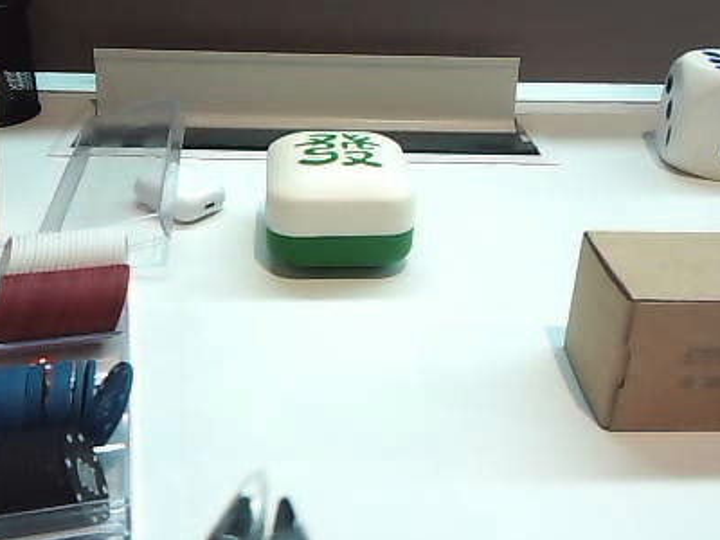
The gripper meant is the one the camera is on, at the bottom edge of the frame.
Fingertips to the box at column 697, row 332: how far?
Looks like 29.1 centimetres.
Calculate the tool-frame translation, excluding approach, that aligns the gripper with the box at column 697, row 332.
Shift 15.5 centimetres to the right and 13.1 centimetres down.
